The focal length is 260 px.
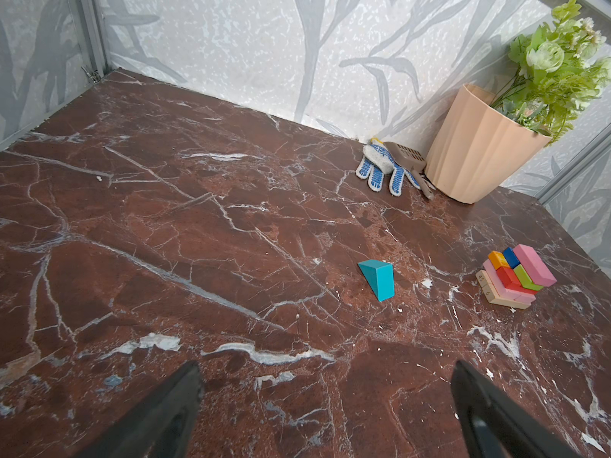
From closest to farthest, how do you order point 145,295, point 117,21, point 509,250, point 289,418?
point 289,418
point 145,295
point 509,250
point 117,21

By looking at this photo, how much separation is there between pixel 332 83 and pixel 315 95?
0.146ft

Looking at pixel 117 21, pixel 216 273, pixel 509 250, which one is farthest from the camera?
pixel 117 21

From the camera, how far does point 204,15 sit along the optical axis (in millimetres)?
494

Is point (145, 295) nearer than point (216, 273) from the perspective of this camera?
Yes

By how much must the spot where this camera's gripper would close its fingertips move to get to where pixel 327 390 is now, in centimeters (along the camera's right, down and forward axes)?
(1.5, 9.4, 15.1)

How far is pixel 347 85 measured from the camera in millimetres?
573

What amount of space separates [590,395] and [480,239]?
0.262 meters

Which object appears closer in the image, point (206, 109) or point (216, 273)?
point (216, 273)

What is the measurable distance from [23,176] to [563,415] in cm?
68.0

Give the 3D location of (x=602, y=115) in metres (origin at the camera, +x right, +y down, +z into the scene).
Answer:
(0.787, -0.281, 0.612)

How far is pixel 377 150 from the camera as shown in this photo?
21.62 inches

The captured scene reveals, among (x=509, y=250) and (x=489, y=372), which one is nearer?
(x=489, y=372)

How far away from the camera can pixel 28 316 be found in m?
0.227

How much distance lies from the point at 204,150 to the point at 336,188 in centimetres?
22.5

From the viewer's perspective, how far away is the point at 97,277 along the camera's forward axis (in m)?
0.261

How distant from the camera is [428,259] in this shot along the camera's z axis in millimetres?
410

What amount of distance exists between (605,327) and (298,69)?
75.6 centimetres

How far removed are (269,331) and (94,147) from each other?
32.8 centimetres

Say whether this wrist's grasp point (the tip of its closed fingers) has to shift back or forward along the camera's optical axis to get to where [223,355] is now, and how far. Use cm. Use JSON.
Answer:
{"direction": "forward", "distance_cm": 14.9}

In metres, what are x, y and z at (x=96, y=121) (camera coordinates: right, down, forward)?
(-0.301, -0.145, 0.399)

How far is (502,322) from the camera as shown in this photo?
0.364 m

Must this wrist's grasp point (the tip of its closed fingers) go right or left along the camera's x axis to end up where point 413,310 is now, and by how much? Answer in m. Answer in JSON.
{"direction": "right", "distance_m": 0.139}

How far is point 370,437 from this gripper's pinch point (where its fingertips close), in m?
0.192

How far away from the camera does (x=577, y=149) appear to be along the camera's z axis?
67.6 cm

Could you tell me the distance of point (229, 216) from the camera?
353mm

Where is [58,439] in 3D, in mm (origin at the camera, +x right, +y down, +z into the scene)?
(-163, 131, 187)
